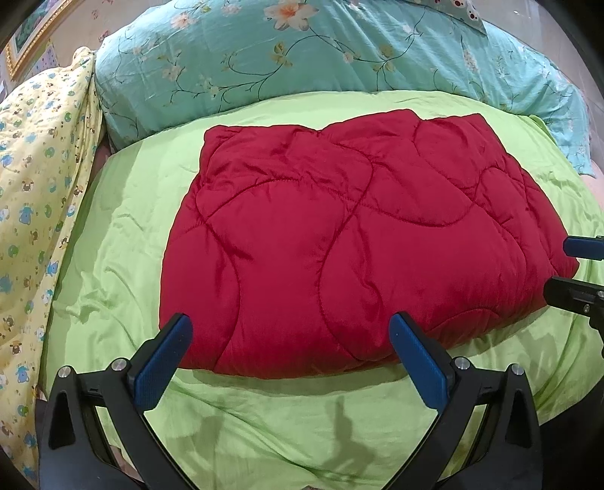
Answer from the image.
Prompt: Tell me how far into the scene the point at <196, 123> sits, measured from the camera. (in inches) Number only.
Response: 19.6

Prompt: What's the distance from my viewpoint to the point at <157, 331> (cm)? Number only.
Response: 23.5

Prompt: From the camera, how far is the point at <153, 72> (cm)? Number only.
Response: 37.5

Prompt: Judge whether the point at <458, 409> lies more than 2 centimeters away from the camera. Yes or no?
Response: Yes

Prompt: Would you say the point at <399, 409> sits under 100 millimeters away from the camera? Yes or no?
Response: No

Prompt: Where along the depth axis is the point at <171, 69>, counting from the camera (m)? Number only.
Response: 0.381

